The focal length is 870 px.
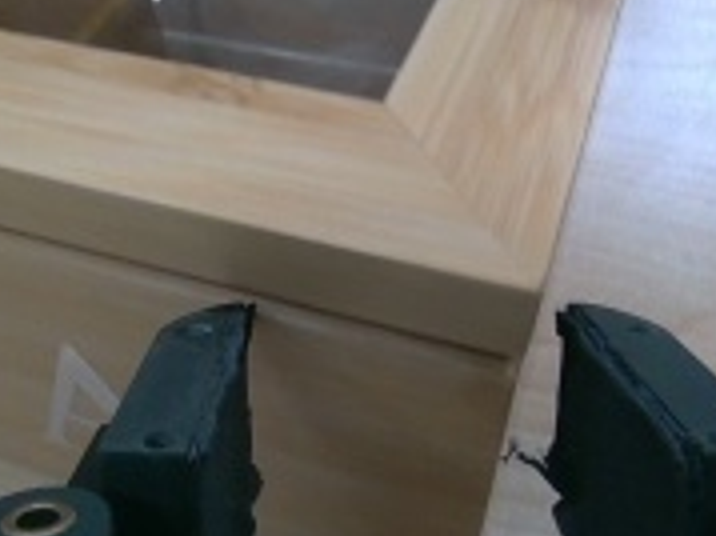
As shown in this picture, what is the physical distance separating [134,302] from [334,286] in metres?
0.027

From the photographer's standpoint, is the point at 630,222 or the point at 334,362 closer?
the point at 334,362

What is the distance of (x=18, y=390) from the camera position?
0.477 feet

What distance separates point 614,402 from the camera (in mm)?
82

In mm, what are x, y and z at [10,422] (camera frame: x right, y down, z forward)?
(-65, 29, 159)

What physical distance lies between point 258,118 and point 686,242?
14.4cm

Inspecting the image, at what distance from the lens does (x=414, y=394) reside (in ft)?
0.312

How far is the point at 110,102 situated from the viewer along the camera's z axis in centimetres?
9.8

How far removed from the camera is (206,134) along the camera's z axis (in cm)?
9.5

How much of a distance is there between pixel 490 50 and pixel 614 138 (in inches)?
5.49

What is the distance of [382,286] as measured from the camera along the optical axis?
0.086m

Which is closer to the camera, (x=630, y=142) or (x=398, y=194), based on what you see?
(x=398, y=194)

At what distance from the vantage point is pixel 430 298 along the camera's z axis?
85 millimetres

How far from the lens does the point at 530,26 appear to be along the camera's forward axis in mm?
111

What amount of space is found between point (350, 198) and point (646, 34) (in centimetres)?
20.7

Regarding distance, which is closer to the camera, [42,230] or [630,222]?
[42,230]

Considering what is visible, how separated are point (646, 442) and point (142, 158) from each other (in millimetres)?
57

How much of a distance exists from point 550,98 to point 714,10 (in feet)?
0.669

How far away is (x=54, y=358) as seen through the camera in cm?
12.7

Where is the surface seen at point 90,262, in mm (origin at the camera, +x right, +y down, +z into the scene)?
(-31, -1, 99)

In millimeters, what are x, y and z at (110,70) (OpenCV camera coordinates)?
(-29, -23, 102)
